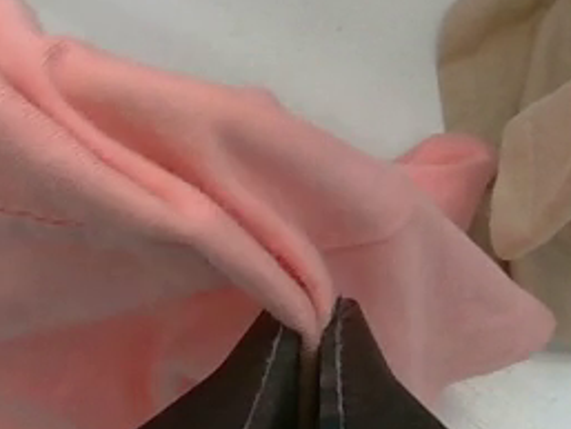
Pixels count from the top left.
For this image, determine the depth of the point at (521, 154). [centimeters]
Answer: 31.7 centimeters.
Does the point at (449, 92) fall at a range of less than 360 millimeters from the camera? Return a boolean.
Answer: False
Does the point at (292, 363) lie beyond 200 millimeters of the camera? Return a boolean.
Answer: False
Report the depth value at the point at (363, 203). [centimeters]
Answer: 16.3 centimeters.
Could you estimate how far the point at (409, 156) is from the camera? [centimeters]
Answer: 42.8 centimeters.
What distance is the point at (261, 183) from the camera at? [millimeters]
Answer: 154 millimeters.
